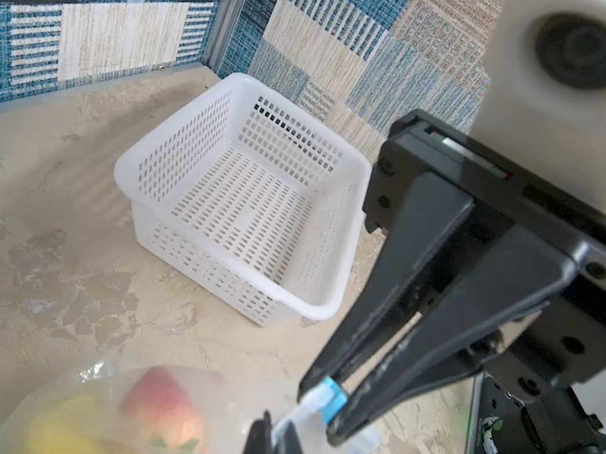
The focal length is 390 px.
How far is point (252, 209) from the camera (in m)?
0.594
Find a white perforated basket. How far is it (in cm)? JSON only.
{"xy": [244, 183], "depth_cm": 62.3}
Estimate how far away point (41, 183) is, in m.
0.463
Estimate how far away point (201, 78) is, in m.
0.778
